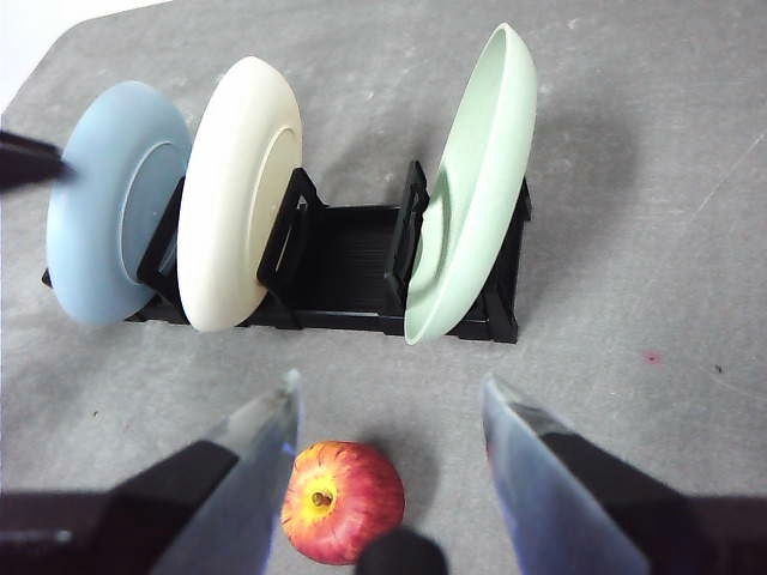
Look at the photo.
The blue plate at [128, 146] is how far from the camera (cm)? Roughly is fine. Approx. 38 centimeters.
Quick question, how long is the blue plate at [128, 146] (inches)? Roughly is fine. Approx. 7 inches.
